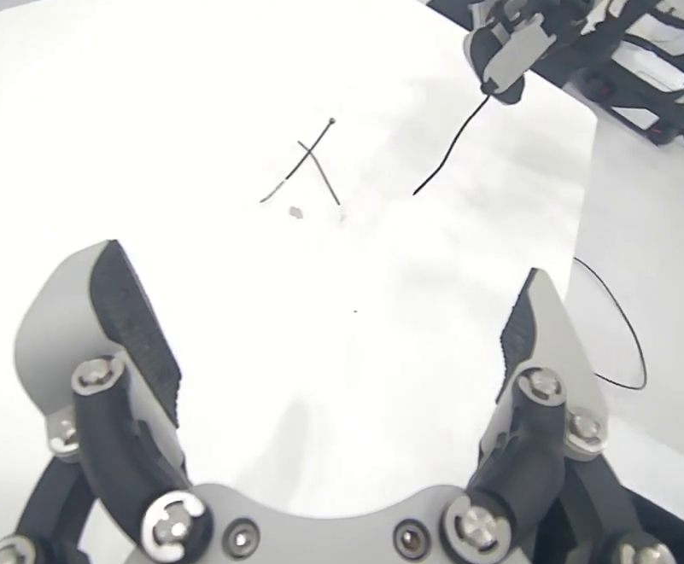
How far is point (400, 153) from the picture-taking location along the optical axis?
0.42 meters

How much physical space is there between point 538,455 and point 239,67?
44.6 cm

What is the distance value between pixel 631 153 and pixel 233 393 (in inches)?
97.24

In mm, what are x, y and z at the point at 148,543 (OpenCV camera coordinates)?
(-26, 35, 55)

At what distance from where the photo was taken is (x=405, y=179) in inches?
15.72

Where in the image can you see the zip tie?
(453, 142)

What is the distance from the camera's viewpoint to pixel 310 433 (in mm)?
240

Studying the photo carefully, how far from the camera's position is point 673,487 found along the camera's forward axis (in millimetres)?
612

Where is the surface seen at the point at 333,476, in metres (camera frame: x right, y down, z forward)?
(-0.005, 0.108, 0.232)

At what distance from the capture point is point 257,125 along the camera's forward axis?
37.1 cm

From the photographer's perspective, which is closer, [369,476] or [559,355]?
[559,355]

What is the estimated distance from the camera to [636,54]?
1927 mm

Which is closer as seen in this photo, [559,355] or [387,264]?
[559,355]

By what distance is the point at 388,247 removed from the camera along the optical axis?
34.2cm

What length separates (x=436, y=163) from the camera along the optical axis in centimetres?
43.1

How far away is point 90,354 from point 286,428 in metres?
0.17

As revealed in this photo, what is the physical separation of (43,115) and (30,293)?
6.45 inches

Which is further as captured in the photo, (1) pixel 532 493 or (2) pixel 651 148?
(2) pixel 651 148
